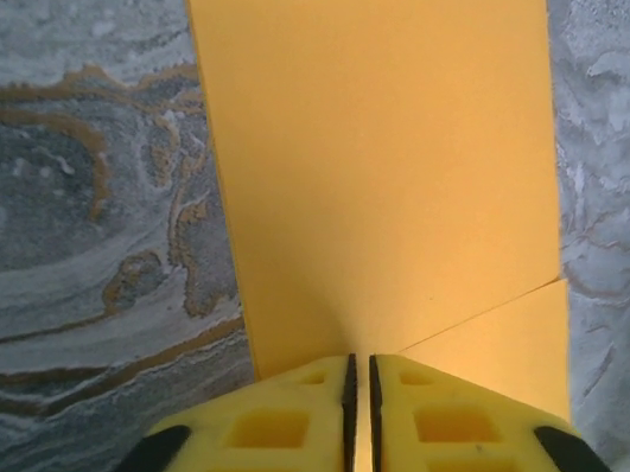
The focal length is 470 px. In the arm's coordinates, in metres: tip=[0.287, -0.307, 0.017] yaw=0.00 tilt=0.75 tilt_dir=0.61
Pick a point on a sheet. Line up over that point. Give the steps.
Sheet: pixel (374, 134)
Going straight down, the gripper lands at: (350, 375)
Error right in the picture: about 0.005 m
Error up in the picture: about 0.050 m
Picture right, in the arm's axes = (cos(yaw), sin(yaw)) = (cos(0.00), sin(0.00)) = (1.000, 0.000)
Picture up, in the arm's axes = (-sin(yaw), cos(yaw)) = (0.000, 1.000)
Move = error right * picture right + error up * picture up = 0.005 * (1.000, 0.000) + 0.050 * (0.000, 1.000) = (0.005, 0.050) m
Goal = tip + move = (0.287, -0.307) + (0.005, 0.050) = (0.292, -0.257) m
Length of the move = sqrt(0.005^2 + 0.050^2) = 0.050 m
Lined up before the move (within 0.02 m)? 0.050 >= 0.02, so no
